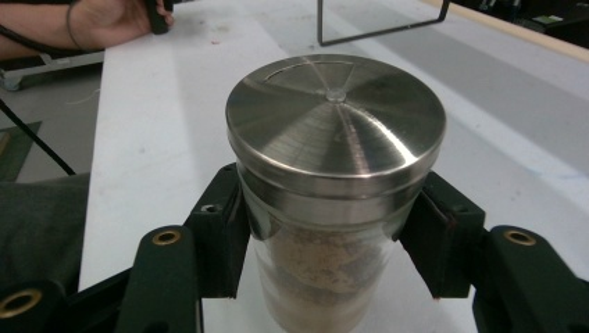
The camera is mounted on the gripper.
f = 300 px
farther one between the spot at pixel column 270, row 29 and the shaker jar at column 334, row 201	the spot at pixel column 270, row 29
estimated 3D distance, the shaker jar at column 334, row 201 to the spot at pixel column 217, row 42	43.1 centimetres
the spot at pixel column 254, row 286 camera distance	16.8 centimetres
